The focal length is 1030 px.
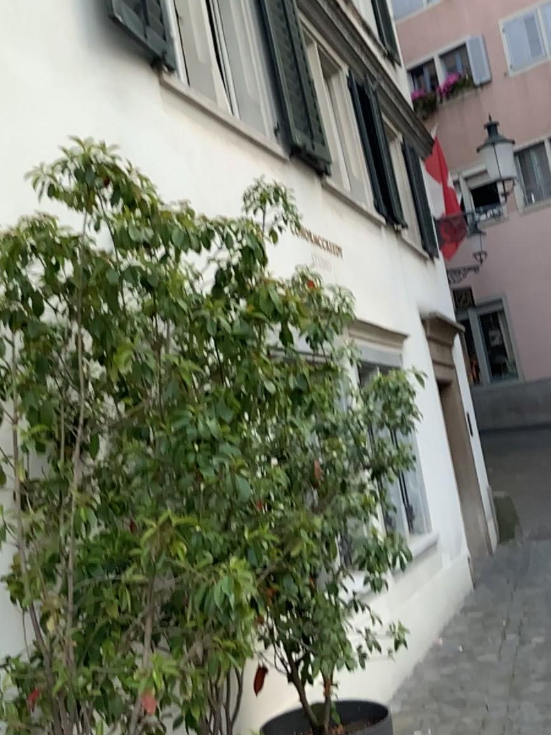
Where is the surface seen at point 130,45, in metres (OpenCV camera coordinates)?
(-0.67, -1.47, 4.66)

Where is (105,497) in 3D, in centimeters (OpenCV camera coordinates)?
(-45, 34, 282)

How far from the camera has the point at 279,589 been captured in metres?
3.30

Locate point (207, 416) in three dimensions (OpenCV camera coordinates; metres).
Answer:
(-0.18, 0.12, 2.73)

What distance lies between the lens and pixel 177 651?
268 centimetres

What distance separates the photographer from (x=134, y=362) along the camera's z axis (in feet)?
8.96

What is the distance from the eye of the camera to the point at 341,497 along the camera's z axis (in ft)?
11.8

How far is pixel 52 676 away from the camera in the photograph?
2731mm

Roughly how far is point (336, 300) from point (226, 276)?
0.48 metres

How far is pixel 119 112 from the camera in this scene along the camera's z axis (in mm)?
4461

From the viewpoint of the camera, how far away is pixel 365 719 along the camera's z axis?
417 centimetres

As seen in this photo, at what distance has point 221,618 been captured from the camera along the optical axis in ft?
8.61

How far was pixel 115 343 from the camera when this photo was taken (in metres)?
2.73
